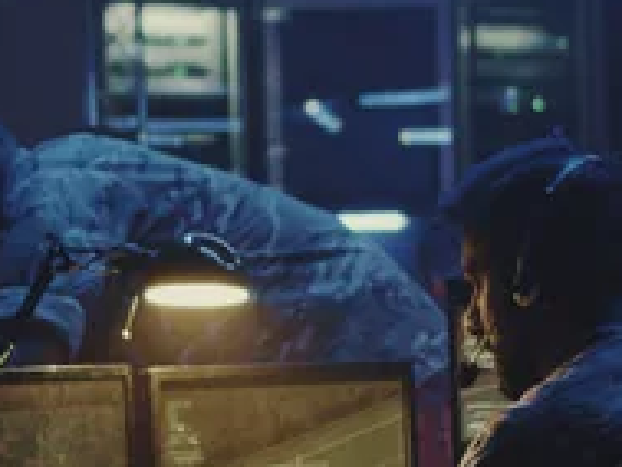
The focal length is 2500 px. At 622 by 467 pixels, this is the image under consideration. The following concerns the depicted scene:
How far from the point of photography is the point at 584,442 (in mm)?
2822

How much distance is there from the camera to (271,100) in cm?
1051

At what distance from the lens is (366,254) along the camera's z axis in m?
4.90

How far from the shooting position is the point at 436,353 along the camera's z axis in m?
4.91

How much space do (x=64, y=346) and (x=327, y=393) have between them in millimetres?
424

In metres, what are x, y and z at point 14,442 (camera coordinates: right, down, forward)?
(-0.40, 0.28, 3.38)

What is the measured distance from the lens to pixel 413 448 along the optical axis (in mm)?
4047

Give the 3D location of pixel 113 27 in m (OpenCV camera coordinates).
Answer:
(-0.77, -0.81, 9.78)

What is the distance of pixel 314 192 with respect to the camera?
11.2 metres

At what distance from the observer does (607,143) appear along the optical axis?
1021cm

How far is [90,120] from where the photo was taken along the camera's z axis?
707 cm

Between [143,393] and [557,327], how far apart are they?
0.89 metres

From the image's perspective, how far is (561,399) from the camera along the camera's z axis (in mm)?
2853

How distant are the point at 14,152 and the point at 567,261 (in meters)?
1.77

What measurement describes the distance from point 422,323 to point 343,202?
6262mm

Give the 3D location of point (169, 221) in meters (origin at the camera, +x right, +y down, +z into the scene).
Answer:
(-0.26, -0.02, 4.64)

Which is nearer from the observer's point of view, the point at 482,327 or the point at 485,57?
the point at 482,327

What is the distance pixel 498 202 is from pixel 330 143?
26.4 feet

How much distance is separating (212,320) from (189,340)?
98mm

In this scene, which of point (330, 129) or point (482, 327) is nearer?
point (482, 327)

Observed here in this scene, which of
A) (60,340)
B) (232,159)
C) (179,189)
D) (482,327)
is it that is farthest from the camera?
(232,159)

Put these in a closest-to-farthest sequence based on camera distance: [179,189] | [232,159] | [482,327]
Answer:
1. [482,327]
2. [179,189]
3. [232,159]

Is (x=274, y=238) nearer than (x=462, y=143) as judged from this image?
Yes
